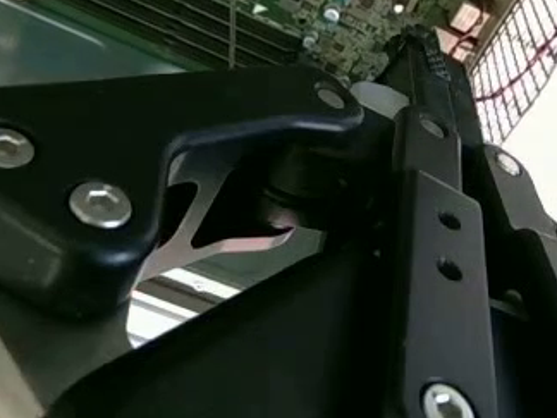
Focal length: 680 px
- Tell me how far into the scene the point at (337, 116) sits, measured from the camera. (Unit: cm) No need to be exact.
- 11 cm
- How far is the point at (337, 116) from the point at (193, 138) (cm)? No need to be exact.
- 3 cm
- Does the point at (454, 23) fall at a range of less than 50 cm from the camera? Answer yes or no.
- yes
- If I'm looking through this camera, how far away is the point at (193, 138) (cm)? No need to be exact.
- 9 cm
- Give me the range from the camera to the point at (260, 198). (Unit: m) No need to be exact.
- 0.11 m
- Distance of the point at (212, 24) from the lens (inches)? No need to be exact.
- 15 in
